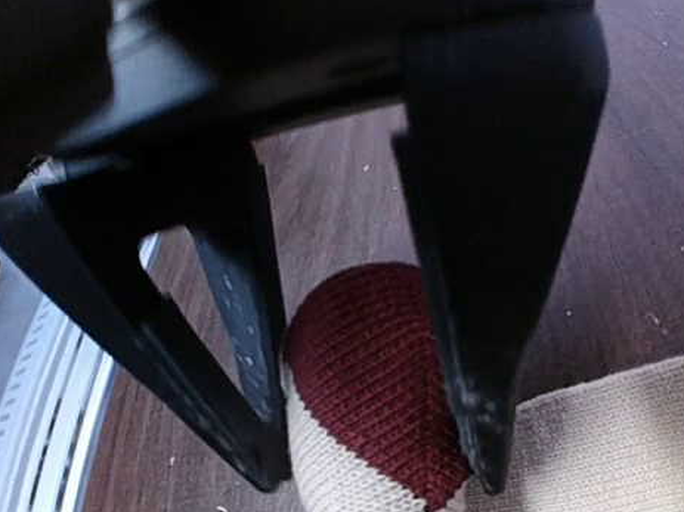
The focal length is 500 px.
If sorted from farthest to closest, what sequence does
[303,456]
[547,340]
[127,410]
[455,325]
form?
1. [127,410]
2. [547,340]
3. [303,456]
4. [455,325]

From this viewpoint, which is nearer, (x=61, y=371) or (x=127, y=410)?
(x=127, y=410)

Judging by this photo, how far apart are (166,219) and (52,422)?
19.7 centimetres

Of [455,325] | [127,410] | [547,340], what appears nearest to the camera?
[455,325]

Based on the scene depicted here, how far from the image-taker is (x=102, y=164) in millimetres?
74

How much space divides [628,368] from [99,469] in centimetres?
19.5

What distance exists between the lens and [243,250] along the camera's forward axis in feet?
0.362

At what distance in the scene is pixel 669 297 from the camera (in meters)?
0.105

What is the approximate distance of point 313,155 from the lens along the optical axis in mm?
237

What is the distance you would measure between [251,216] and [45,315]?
0.880ft

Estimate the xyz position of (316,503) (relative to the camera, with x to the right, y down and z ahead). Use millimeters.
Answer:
(-5, 42, 78)

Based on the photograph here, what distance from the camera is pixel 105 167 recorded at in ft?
0.244

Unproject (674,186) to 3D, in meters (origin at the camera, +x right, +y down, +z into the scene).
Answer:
(0.096, -0.022, 0.122)

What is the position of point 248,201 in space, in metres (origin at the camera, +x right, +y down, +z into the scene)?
(-0.020, -0.012, 0.109)

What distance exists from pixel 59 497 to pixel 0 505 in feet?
0.203

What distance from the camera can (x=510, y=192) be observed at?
4.8cm

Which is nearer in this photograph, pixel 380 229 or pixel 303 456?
pixel 303 456

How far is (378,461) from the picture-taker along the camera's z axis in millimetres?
75

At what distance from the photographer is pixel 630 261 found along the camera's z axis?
11.7 centimetres

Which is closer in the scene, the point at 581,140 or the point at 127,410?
the point at 581,140

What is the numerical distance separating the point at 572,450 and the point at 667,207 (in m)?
0.076

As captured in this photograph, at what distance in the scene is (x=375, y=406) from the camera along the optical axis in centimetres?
7.8

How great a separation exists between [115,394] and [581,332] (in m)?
0.189
